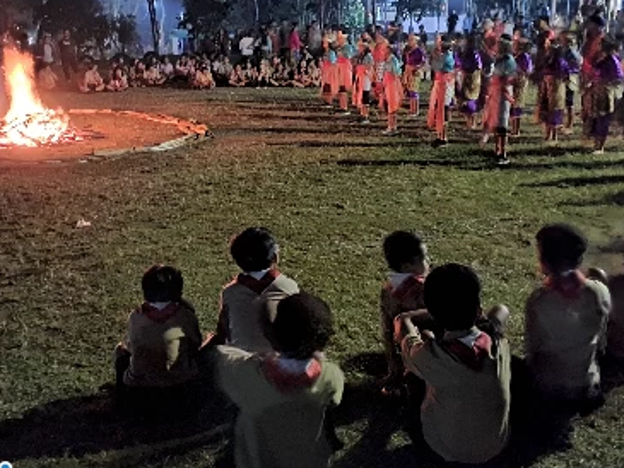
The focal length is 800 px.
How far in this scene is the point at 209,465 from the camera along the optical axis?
14.8 feet

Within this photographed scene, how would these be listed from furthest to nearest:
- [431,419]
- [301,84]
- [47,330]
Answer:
[301,84], [47,330], [431,419]

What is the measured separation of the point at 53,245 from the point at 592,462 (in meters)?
6.26

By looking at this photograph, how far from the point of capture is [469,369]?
13.3ft

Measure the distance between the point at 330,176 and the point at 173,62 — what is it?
17.8 m

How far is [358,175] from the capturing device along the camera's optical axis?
1216 centimetres

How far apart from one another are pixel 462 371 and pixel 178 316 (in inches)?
72.0

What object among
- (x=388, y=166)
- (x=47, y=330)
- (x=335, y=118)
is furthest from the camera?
(x=335, y=118)

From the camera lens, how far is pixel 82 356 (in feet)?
19.5

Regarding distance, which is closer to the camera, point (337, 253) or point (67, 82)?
point (337, 253)

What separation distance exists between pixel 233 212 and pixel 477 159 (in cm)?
497

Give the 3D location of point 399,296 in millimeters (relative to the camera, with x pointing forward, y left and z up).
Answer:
(5042, -548, -393)

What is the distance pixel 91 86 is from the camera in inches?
1014

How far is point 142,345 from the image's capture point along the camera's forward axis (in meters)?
4.88

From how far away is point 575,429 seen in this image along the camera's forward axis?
4868 millimetres

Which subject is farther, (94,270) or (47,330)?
(94,270)

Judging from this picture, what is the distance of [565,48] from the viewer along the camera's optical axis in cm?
1465

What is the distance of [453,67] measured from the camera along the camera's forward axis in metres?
14.9

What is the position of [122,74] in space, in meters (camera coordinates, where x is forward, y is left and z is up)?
(26.47, 6.31, 5.32)

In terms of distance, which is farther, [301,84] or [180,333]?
[301,84]

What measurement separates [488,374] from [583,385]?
3.53 ft

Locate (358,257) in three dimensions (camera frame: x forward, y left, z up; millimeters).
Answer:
(8166, -470, -235)

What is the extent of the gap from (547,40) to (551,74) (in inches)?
51.5
